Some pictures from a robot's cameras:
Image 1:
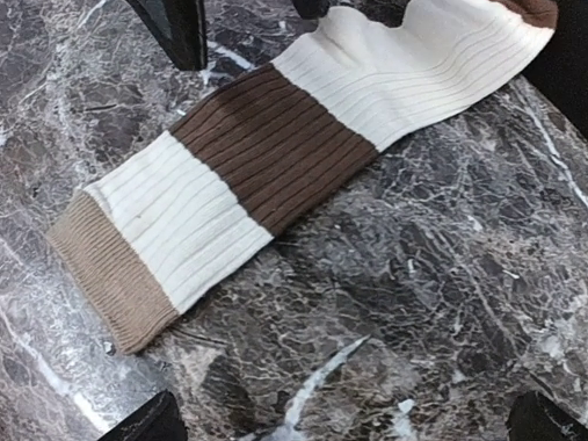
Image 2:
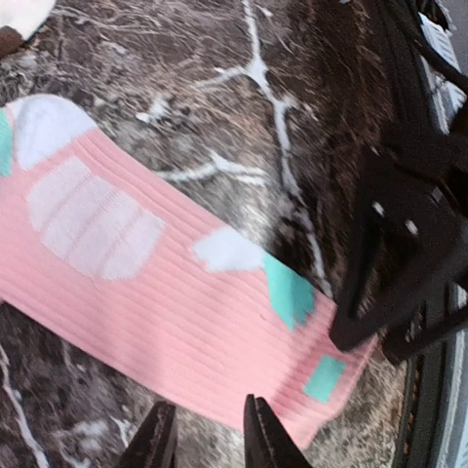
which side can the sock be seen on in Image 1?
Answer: Left
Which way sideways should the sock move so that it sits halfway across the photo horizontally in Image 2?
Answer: Right
